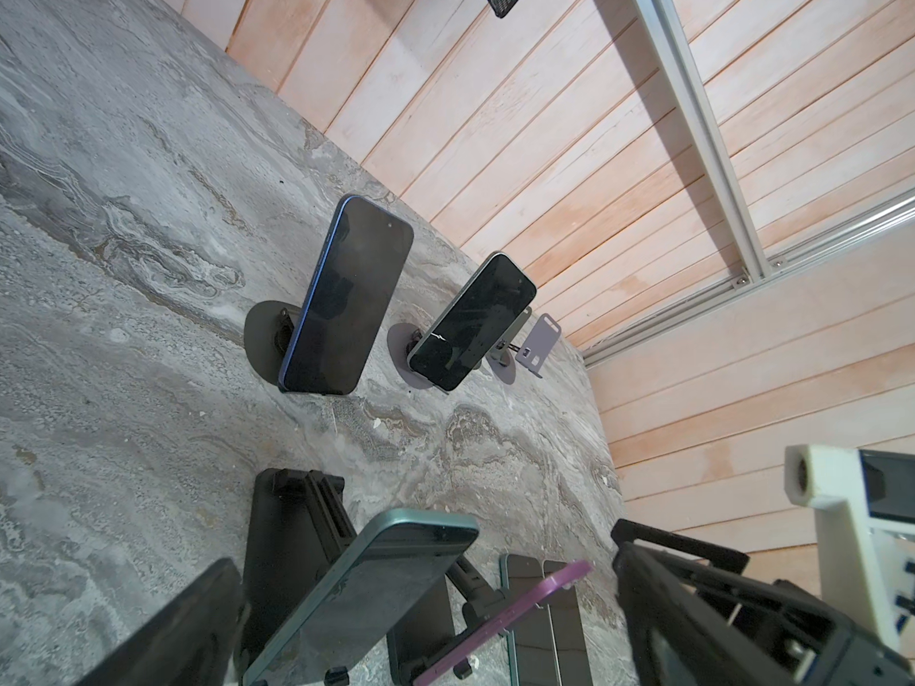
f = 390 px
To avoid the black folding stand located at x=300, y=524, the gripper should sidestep right.
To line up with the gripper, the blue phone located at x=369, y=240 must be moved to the right in this image.
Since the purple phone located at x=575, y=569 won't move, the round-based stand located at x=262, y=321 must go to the right in the image to meet it.
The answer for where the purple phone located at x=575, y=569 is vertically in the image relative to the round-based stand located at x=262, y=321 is down.
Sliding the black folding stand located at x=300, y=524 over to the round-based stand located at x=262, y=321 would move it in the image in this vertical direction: up.
